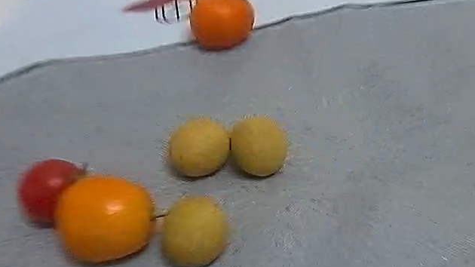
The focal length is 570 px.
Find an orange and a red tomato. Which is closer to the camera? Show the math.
Orange: pixel (103, 216), depth ≈ 20.7 cm
Red tomato: pixel (44, 179), depth ≈ 22.9 cm
Depths: 20.7 < 22.9
Closer to the camera: orange
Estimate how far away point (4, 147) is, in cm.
27.7
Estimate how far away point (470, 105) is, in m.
0.273
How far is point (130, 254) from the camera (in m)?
0.218
